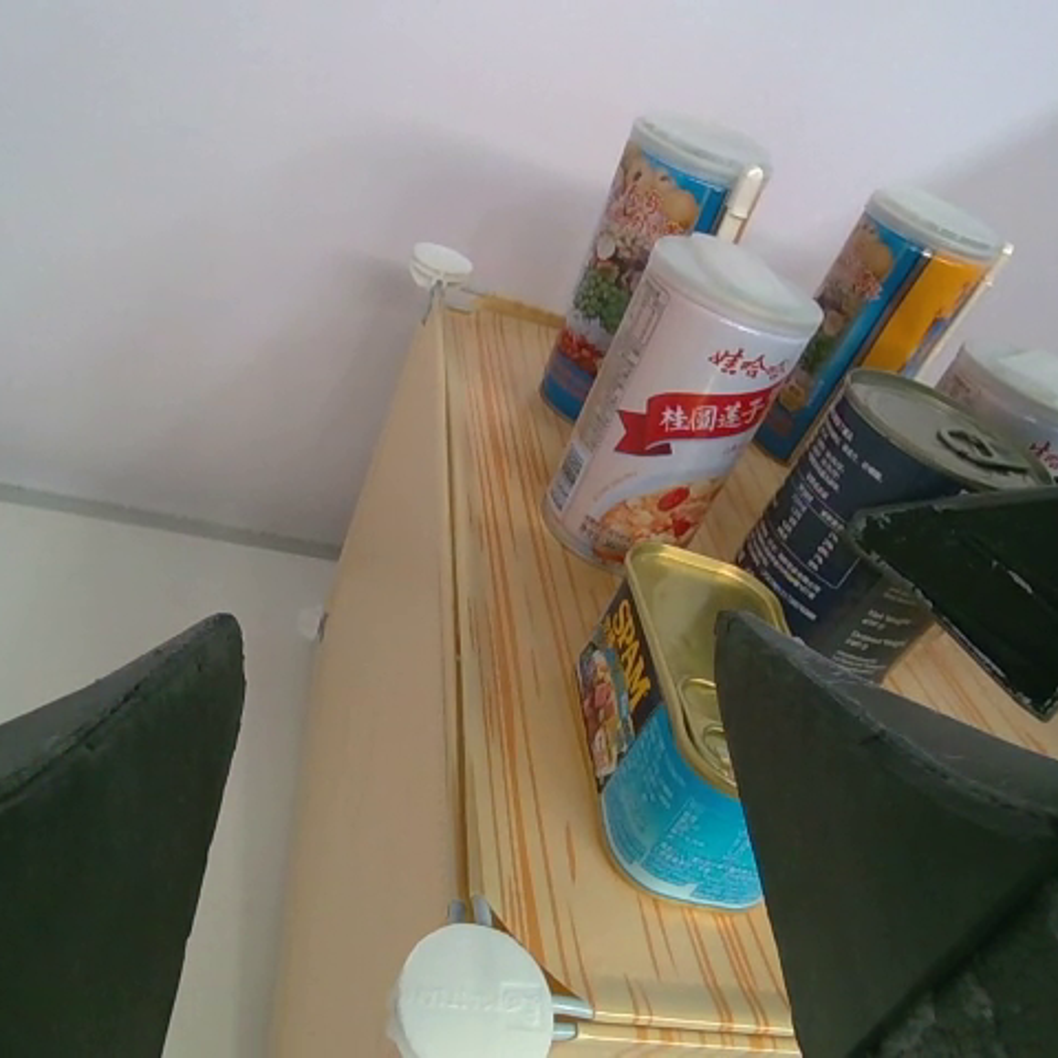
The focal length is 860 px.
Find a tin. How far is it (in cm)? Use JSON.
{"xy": [655, 743], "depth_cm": 22.1}
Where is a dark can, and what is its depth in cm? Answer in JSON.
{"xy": [895, 441], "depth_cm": 27.2}
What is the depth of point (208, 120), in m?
0.531
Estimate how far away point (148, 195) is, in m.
0.556
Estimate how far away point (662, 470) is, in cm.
32.2
